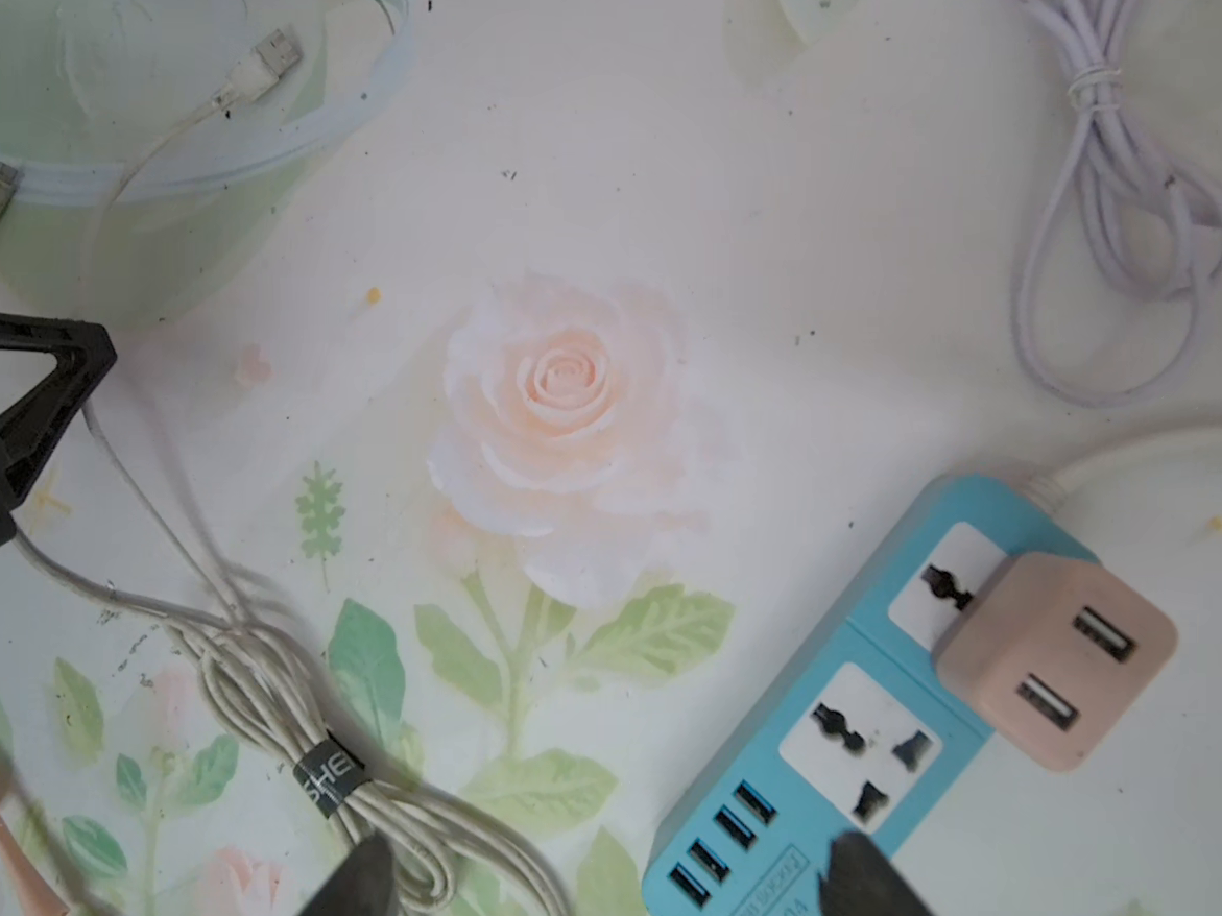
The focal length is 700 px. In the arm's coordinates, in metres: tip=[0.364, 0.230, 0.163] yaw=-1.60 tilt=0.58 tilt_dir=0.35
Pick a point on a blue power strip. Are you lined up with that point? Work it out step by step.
Blue power strip: pixel (810, 806)
Going straight down, the gripper lands at: (719, 653)
Gap right in the picture ~ 0.029 m
Gap up in the picture ~ -0.035 m
Picture right, in the arm's axes = (cos(yaw), sin(yaw)) = (cos(-1.60), sin(-1.60)) = (-0.029, -1.000)
Picture up, in the arm's axes = (-sin(yaw), cos(yaw)) = (1.000, -0.029)
Move = gap right * picture right + gap up * picture up = 0.029 * (-0.029, -1.000) + (-0.035) * (1.000, -0.029) = (-0.036, -0.028) m
New position = tip + move = (0.364, 0.230) + (-0.036, -0.028) = (0.328, 0.202) m
Length of the move = sqrt((-0.036)**2 + (-0.028)**2) = 0.046 m
Lined up (within 0.02 m)? 0.046 >= 0.02, so no
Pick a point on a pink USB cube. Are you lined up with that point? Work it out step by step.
Pink USB cube: pixel (1053, 660)
Going straight down, the gripper lands at: (719, 653)
Gap right in the picture ~ 0.081 m
Gap up in the picture ~ 0.015 m
Picture right, in the arm's axes = (cos(yaw), sin(yaw)) = (cos(-1.60), sin(-1.60)) = (-0.029, -1.000)
Picture up, in the arm's axes = (-sin(yaw), cos(yaw)) = (1.000, -0.029)
Move = gap right * picture right + gap up * picture up = 0.081 * (-0.029, -1.000) + 0.015 * (1.000, -0.029) = (0.013, -0.081) m
New position = tip + move = (0.364, 0.230) + (0.013, -0.081) = (0.377, 0.149) m
Length of the move = sqrt(0.013**2 + (-0.081)**2) = 0.082 m
Lined up (within 0.02 m)? 0.082 >= 0.02, so no
